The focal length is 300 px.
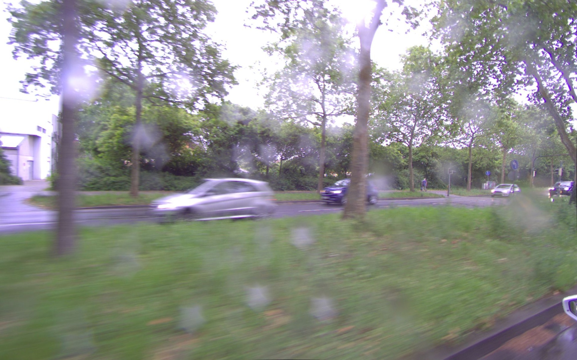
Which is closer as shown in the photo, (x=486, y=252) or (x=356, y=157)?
(x=486, y=252)

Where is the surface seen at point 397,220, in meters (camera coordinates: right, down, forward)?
(2.72, 0.95, 7.54)

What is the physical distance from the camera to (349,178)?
22.7 feet

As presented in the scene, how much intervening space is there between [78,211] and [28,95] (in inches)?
620

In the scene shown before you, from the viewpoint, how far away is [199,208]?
10257mm

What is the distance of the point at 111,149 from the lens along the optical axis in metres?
22.2

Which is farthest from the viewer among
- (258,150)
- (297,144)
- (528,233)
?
(297,144)

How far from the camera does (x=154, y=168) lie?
2856cm

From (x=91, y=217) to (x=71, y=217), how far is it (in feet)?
30.2

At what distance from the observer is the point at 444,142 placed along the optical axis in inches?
1345

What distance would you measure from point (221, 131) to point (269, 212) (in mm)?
15389

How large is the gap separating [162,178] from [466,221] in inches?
921

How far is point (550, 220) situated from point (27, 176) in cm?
5294

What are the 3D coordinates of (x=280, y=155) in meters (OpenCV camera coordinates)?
(-1.11, -2.78, 31.56)

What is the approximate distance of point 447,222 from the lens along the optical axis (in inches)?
260

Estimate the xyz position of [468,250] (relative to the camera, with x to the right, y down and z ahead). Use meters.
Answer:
(3.13, 1.15, 5.23)

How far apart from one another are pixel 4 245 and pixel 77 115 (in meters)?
3.80

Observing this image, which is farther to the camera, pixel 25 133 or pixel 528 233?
pixel 25 133

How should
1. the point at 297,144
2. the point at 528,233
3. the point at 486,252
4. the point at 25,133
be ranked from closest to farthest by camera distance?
the point at 486,252 → the point at 528,233 → the point at 297,144 → the point at 25,133

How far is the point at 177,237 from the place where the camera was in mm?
5807

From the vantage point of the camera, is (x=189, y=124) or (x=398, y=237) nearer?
(x=398, y=237)

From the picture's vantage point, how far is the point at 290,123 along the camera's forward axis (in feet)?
90.7

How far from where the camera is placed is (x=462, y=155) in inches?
1542
